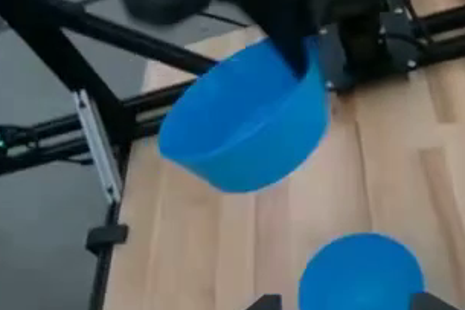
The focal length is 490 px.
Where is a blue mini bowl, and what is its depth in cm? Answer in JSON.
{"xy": [237, 98], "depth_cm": 36.8}
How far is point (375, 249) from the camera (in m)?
0.498
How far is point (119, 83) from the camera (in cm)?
77.7
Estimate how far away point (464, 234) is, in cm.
50.7
